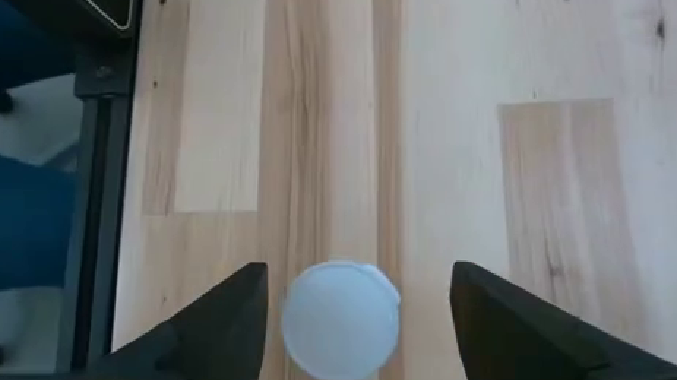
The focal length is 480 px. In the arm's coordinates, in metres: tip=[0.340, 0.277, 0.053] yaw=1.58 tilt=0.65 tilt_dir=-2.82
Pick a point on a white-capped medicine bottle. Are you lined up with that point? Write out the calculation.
White-capped medicine bottle: pixel (341, 320)
Going straight down, the gripper lands at: (352, 280)
Error right in the picture ≈ -0.001 m
Error up in the picture ≈ -0.009 m
Picture right, in the arm's axes = (cos(yaw), sin(yaw)) = (cos(1.58), sin(1.58)) = (-0.009, 1.000)
Picture up, in the arm's axes = (-sin(yaw), cos(yaw)) = (-1.000, -0.009)
Move = error right × picture right + error up × picture up = -0.001 × (-0.009, 1.000) + (-0.009) × (-1.000, -0.009) = (0.009, -0.001) m
New position = tip + move = (0.340, 0.277) + (0.009, -0.001) = (0.349, 0.276) m
Length of the move = √(0.009² + (-0.001)²) = 0.009 m
Lined up (within 0.02 m)? 0.009 < 0.02, so yes
